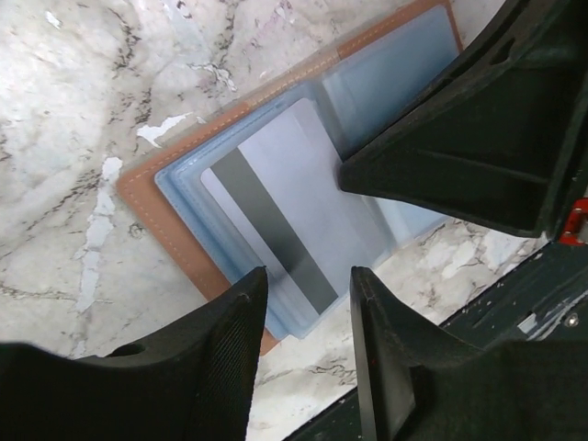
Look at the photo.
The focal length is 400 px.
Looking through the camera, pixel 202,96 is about 15.5 cm away.
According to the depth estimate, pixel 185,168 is 15.3 cm from the camera.
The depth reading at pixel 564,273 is 27.0 cm.
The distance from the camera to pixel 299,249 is 17.8 cm.
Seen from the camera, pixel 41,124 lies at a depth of 14.1 cm.
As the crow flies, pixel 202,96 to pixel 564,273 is 27.1 cm.
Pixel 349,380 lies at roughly 22.8 cm from the camera.
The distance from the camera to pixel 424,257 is 21.8 cm.
